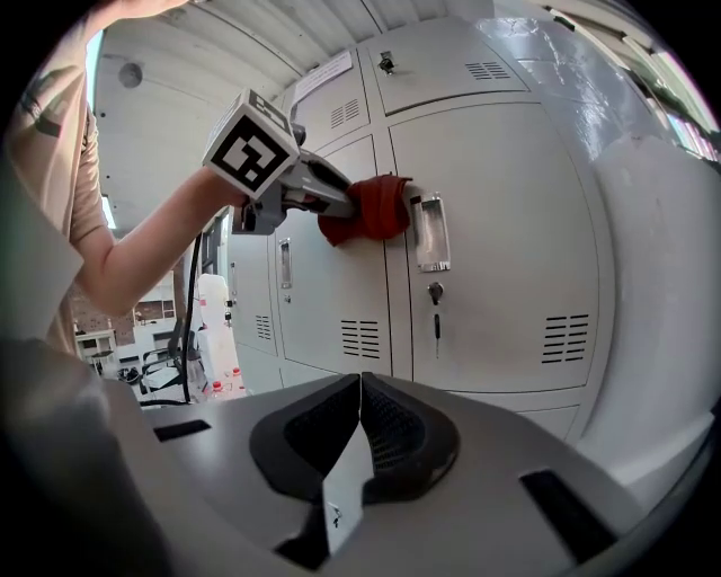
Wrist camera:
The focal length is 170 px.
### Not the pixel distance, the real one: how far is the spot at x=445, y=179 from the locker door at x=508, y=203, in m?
They're about 0.086 meters apart.

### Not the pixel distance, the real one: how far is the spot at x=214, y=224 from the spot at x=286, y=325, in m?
They're about 3.493 meters apart.

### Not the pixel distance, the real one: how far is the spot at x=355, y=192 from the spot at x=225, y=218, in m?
They're about 3.153 meters apart.

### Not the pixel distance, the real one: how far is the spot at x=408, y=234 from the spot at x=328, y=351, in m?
They're about 0.237 meters apart.

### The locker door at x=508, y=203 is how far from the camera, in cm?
It's 15.6 centimeters away.

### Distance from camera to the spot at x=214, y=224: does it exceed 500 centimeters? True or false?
False

